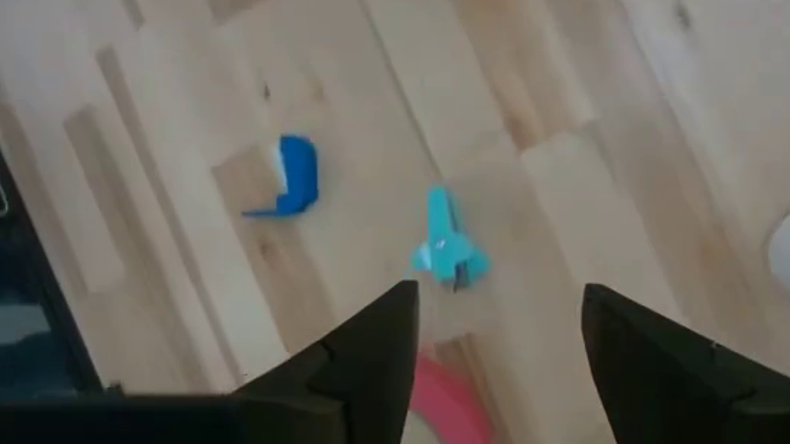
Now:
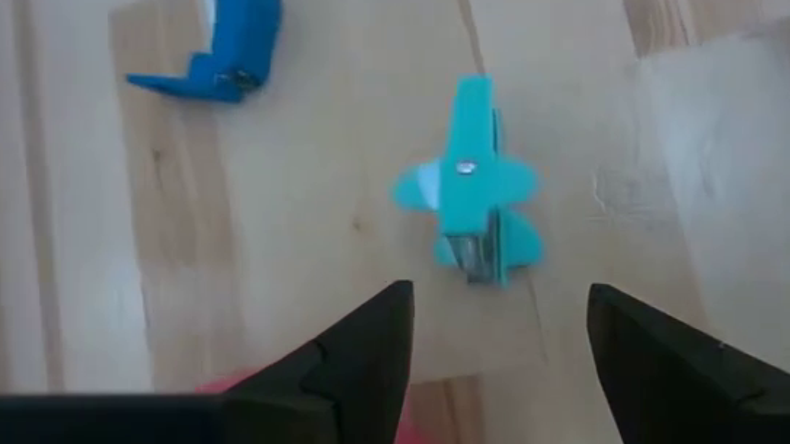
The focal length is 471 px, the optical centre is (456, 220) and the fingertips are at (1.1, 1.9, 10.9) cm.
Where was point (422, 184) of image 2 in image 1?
[422, 257]
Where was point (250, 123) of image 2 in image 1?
[316, 228]
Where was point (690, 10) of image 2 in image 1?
[539, 121]
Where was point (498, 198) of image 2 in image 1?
[458, 258]
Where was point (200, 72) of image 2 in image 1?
[283, 205]
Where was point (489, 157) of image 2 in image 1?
[451, 236]
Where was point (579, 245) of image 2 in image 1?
[509, 260]
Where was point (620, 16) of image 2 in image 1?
[504, 130]
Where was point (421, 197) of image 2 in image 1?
[422, 264]
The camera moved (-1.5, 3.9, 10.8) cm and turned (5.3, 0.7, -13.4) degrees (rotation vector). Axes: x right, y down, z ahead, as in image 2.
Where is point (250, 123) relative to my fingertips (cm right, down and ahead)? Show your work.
Match in image 1: (316, 228)
Lens distortion: small
Corrected for the turn = (316, 228) rotated by (-5.3, -0.7, 13.4) degrees = (306, 238)
Disparity in y = 238 - 123 = 115 px
Pixels from centre = 238 - 220 = 18 px
Depth = (focal length * move down - pixels from centre * move ahead) / disparity = (471 * 3.9 - 18 * 10.8) / 115 = (1836.9 - 194.4) / 115 = 1642.5 / 115 = 14.3 cm
Right of the camera = (x - centre x) * depth / focal length = (250 - 456) * 14.3 / 471 = -6.3 cm
Down from the camera = (y - centre y) * depth / focal length = (123 - 220) * 14.3 / 471 = -2.9 cm
From the fingertips = (right, down, depth) - fingertips = (-6.3, -2.9, 14.3) - (1.1, 1.9, 10.9) = (-7.4, -4.8, 3.4) cm
Between the fingers? no
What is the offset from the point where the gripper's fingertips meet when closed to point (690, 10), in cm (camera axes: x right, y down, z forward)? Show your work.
Match in image 1: (539, 121)
Lens distortion: small
Corrected for the turn = (539, 121) rotated by (-5.3, -0.7, 13.4) degrees = (547, 186)
Disparity in y = 186 - 10 = 176 px
Pixels from centre = 186 - 220 = -34 px
Depth = (focal length * move down - pixels from centre * move ahead) / disparity = (471 * 3.9 - (-34) * 10.8) / 176 = (1836.9 - (-367.2)) / 176 = 2204.1 / 176 = 12.5 cm
Right of the camera = (x - centre x) * depth / focal length = (690 - 456) * 12.5 / 471 = 6.2 cm
Down from the camera = (y - centre y) * depth / focal length = (10 - 220) * 12.5 / 471 = -5.6 cm
From the fingertips = (right, down, depth) - fingertips = (6.2, -5.6, 12.5) - (1.1, 1.9, 10.9) = (5.1, -7.5, 1.6) cm
Between the fingers? no
